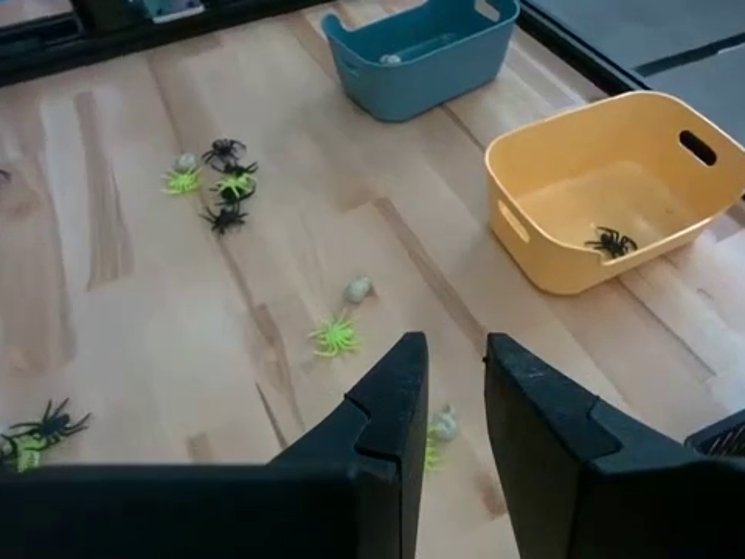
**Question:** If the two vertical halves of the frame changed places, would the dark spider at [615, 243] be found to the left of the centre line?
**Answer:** yes

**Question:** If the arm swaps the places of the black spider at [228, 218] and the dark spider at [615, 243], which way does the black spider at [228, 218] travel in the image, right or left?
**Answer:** right

